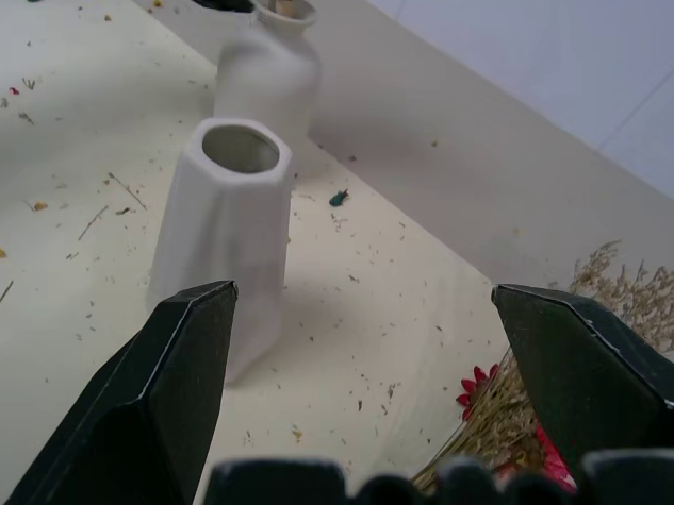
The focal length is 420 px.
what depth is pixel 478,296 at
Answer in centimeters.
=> approximately 37 centimeters
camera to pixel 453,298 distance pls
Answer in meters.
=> approximately 0.36 meters
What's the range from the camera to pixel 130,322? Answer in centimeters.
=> approximately 25 centimeters
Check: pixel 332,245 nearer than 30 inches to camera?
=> yep
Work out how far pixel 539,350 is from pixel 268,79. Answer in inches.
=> approximately 10 inches
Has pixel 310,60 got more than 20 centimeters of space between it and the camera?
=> yep
